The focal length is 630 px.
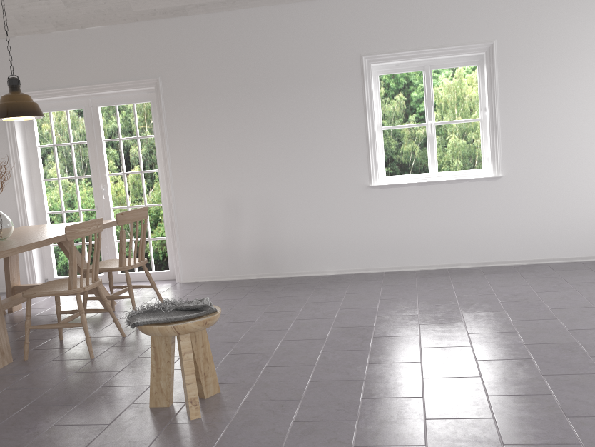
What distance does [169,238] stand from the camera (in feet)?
22.1

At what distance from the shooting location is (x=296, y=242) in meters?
6.31

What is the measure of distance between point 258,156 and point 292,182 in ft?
1.39

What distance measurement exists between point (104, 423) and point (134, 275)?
3.85m

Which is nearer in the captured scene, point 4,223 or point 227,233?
point 4,223

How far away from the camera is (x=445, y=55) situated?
19.3 ft

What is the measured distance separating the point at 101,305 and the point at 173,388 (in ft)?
9.15

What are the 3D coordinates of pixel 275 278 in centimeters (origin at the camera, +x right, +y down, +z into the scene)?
(-23, 55, 637)

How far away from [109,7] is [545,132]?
14.1 feet

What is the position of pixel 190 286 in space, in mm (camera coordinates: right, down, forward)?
(-1068, 629, 6325)

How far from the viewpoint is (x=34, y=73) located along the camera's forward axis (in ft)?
21.5

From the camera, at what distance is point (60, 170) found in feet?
22.6

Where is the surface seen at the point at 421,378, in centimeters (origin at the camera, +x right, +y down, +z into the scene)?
(66, 82, 333)

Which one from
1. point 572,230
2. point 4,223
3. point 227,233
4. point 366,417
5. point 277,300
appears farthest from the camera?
point 227,233

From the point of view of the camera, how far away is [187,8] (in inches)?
241

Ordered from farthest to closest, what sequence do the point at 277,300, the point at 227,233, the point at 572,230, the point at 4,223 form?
the point at 227,233 > the point at 572,230 > the point at 277,300 > the point at 4,223

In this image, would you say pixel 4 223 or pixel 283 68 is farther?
pixel 283 68

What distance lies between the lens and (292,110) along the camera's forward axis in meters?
6.15

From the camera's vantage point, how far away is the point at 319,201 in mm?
6220

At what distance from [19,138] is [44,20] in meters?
1.28

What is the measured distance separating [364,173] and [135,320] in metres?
3.45

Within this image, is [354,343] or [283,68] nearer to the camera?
[354,343]

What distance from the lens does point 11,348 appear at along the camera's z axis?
4638 millimetres
